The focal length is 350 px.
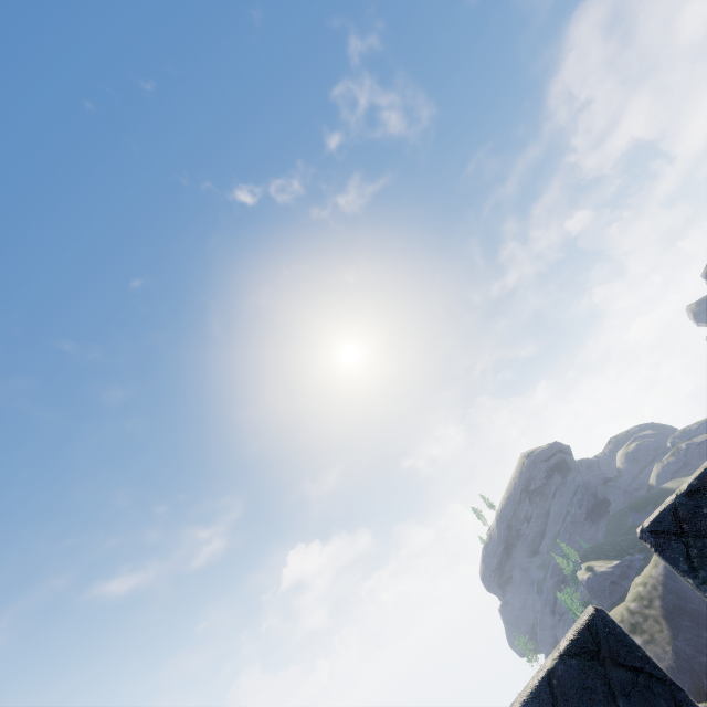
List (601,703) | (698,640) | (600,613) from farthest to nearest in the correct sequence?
(698,640) > (600,613) > (601,703)

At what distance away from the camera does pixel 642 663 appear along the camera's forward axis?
158 cm

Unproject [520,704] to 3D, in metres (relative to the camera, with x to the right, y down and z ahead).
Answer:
(0.69, 1.44, 1.45)

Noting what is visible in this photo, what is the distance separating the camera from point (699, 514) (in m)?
2.37

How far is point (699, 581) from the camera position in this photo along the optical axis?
2.27 metres

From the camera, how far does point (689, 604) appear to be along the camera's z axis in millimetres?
77312

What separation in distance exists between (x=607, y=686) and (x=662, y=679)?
27 centimetres

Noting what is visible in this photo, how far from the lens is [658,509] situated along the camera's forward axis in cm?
250

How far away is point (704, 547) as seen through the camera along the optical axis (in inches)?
90.8

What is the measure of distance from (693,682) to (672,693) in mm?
109894

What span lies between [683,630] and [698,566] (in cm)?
11324

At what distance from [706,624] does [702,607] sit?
12.0 ft

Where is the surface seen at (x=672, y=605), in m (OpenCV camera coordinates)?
(70.89, 56.14, 78.62)

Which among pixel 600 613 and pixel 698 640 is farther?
pixel 698 640

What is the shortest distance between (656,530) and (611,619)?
113cm

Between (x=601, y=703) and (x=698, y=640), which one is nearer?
(x=601, y=703)

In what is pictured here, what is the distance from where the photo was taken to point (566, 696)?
4.82 ft

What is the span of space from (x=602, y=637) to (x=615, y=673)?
12cm

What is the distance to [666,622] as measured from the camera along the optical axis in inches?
3009

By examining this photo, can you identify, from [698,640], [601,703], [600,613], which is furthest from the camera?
[698,640]

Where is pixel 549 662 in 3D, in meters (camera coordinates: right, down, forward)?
(0.87, 1.38, 1.58)
